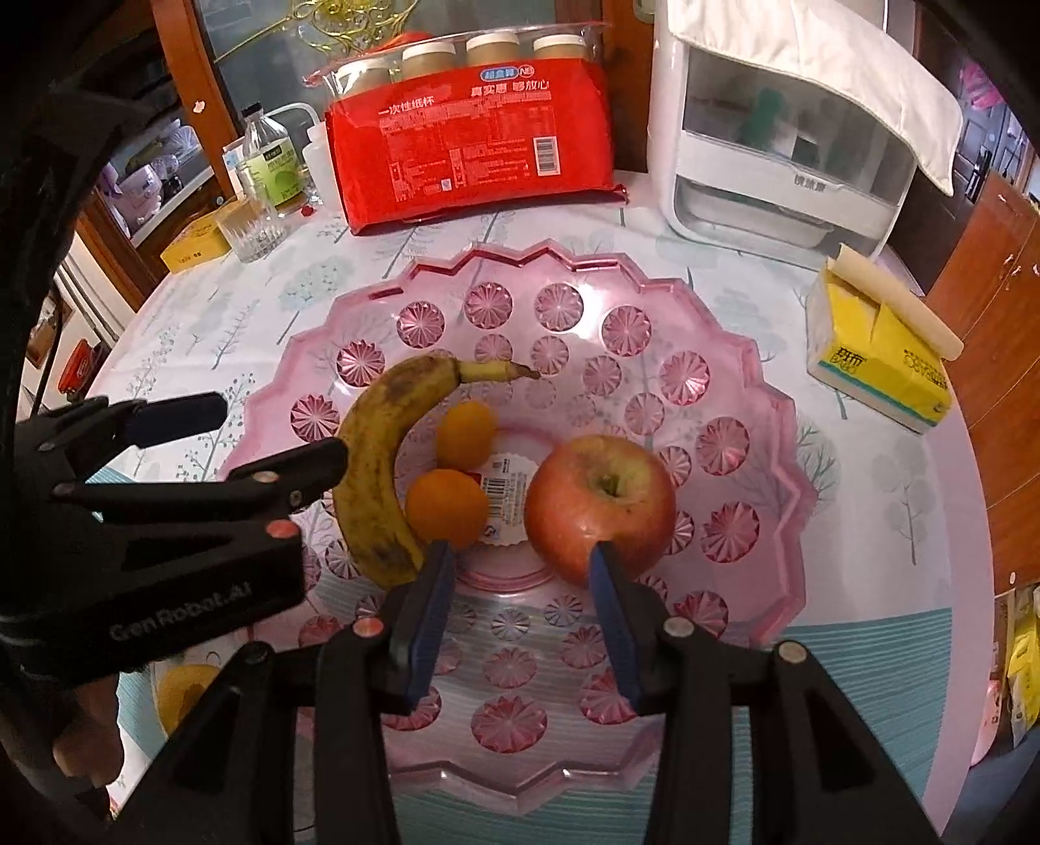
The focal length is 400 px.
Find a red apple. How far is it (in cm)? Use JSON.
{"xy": [600, 507], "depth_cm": 14.4}
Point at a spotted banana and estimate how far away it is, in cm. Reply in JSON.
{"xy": [370, 468], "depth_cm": 17.9}
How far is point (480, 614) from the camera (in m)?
0.181
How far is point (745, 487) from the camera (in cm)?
15.9
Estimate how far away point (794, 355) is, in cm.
25.0
